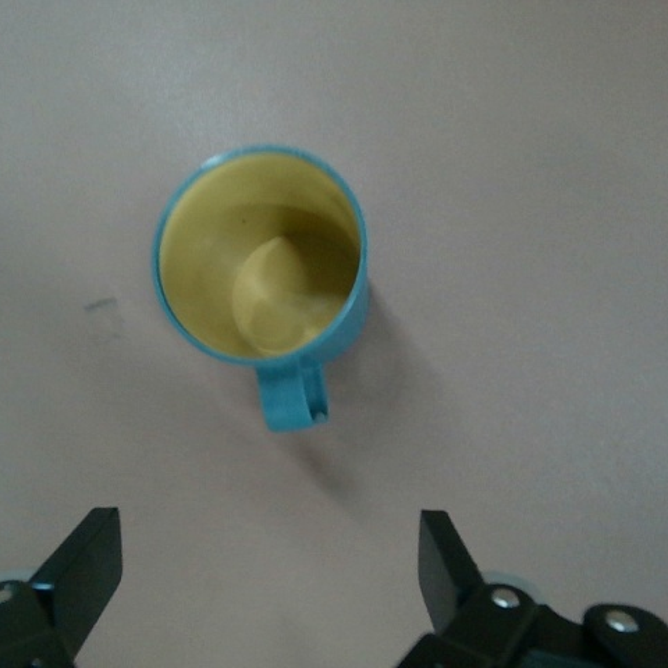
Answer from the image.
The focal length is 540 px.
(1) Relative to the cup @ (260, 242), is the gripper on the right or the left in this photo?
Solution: Right
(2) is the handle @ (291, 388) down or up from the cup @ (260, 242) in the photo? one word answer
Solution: Down
